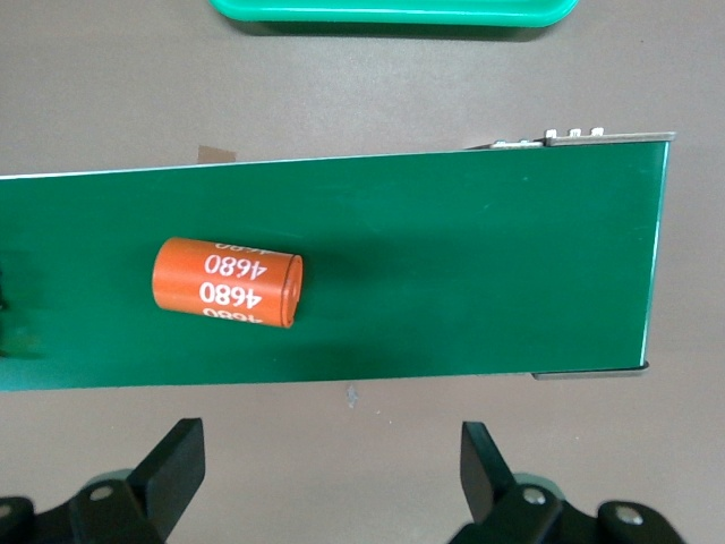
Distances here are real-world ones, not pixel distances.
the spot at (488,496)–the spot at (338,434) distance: 0.300 meters
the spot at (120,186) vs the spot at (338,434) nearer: the spot at (120,186)
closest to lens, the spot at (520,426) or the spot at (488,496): the spot at (488,496)
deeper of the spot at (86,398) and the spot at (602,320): the spot at (86,398)
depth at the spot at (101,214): 0.279 meters
